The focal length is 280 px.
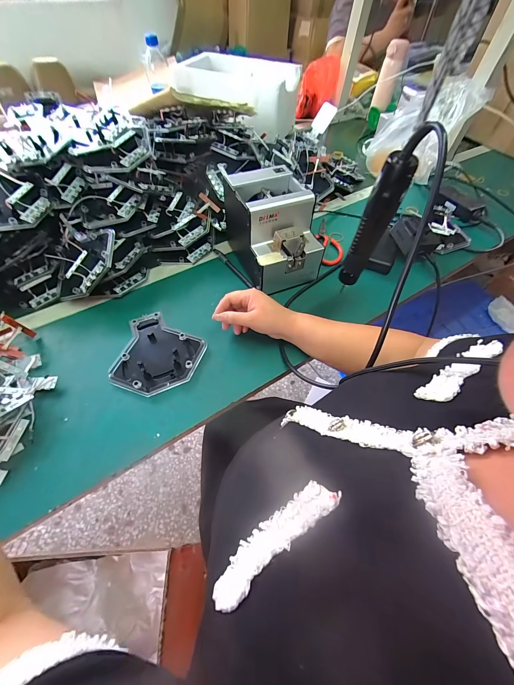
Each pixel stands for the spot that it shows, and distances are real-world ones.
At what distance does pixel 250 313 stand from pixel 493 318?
116.2cm

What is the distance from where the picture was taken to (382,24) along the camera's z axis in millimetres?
1763

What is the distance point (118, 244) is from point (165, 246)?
3.40 inches

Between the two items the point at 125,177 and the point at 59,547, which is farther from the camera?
the point at 59,547

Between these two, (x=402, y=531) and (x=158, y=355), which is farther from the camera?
(x=158, y=355)

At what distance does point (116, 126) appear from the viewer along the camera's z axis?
0.524 m

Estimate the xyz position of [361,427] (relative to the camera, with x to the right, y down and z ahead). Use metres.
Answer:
(0.084, 0.068, 0.222)

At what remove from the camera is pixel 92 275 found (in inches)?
18.80

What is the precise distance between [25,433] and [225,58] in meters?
1.244

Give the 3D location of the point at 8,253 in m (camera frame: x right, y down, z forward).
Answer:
(-0.459, -0.164, 0.513)

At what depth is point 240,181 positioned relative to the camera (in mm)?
507

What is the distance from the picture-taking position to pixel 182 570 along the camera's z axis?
1.802ft

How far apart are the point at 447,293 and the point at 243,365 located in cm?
97.0

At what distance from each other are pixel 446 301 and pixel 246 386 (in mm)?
983

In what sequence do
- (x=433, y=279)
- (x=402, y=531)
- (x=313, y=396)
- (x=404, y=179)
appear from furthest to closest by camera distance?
(x=313, y=396)
(x=433, y=279)
(x=404, y=179)
(x=402, y=531)

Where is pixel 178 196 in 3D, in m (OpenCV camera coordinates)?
(-0.162, -0.301, 0.571)

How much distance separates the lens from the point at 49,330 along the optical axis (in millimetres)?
484

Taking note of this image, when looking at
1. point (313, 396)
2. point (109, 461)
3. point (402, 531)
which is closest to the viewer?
point (402, 531)

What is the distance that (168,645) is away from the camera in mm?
460

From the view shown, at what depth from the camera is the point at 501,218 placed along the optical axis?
75.1cm

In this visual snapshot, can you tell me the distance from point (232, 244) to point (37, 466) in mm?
519

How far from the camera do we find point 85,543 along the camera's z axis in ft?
2.965

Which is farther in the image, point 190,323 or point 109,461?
point 190,323
